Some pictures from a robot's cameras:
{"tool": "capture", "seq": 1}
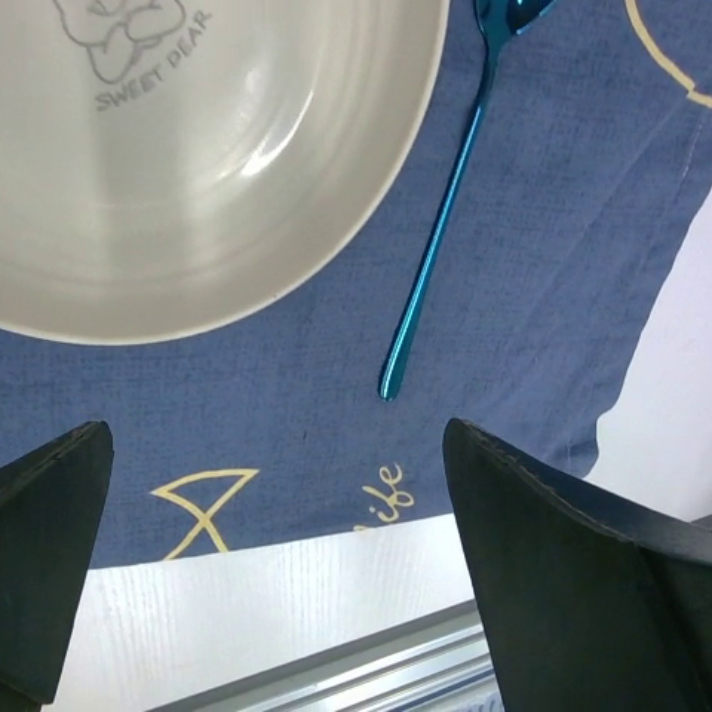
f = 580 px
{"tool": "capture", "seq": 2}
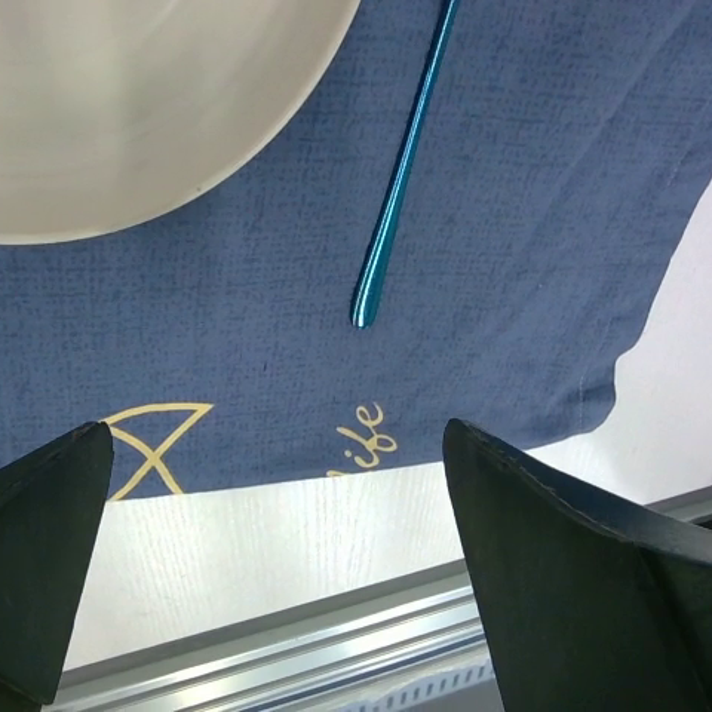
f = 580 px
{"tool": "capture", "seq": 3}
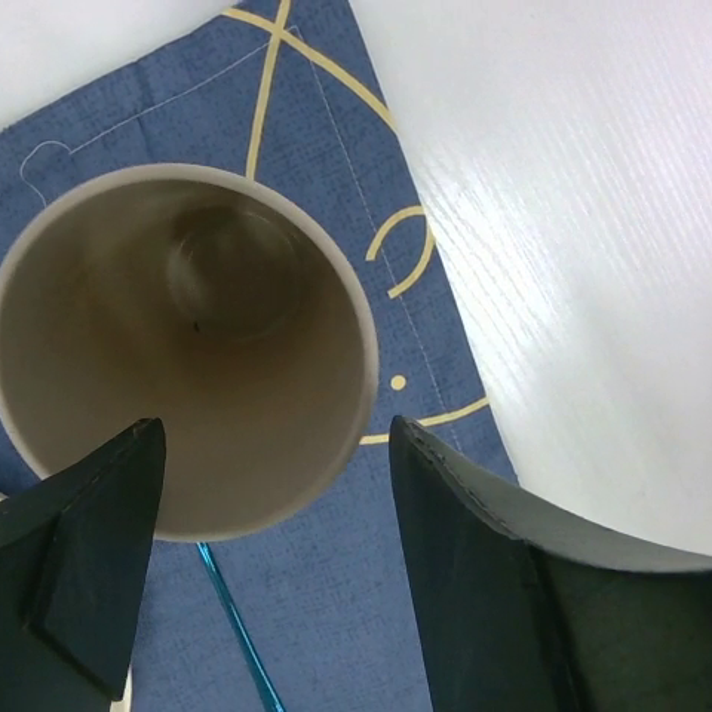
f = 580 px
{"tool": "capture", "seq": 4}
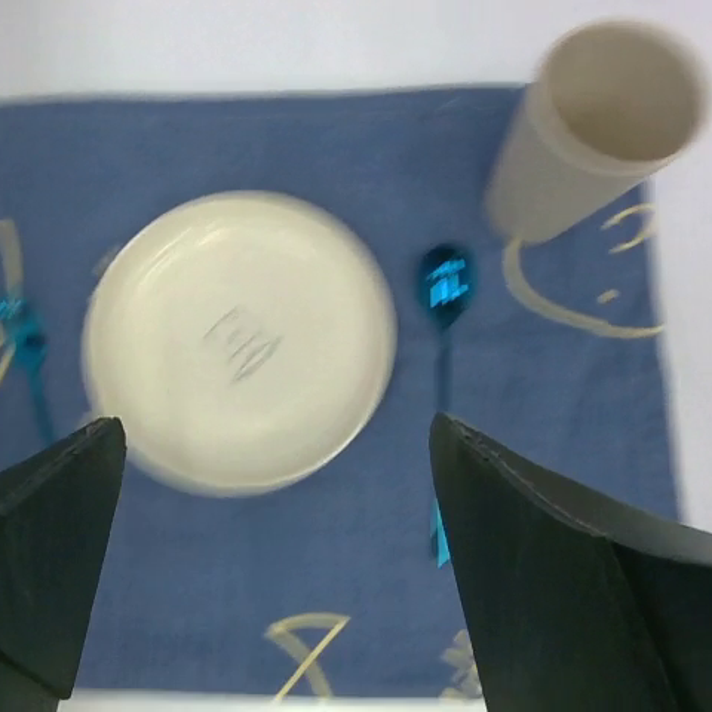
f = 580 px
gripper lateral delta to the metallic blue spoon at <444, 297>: Right by 11cm.
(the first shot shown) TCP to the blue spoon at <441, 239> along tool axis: 12cm.
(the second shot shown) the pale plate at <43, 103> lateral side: Left.
